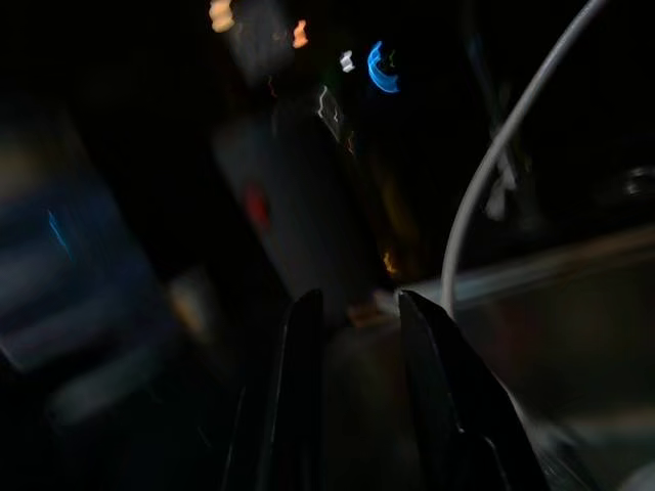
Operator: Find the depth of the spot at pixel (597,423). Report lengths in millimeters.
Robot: Its depth is about 418 millimeters.
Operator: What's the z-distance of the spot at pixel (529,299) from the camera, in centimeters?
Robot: 41.5 centimeters or so.
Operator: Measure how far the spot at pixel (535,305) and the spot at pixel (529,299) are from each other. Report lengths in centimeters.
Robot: roughly 0.8 centimeters
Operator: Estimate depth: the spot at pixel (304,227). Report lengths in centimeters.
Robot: It's roughly 45.1 centimeters from the lens.
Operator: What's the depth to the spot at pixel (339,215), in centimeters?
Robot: About 46.2 centimeters.
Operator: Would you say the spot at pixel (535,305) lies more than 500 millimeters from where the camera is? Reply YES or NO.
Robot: NO
